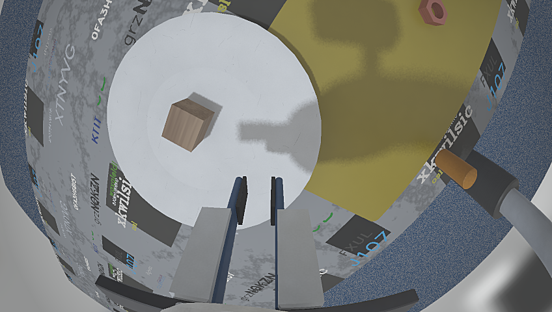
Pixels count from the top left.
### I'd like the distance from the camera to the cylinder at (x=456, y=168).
6.0 inches

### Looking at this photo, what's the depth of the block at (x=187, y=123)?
5.6 inches

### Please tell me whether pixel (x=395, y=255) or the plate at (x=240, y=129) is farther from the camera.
Pixel (x=395, y=255)

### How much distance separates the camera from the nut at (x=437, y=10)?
4.6 inches

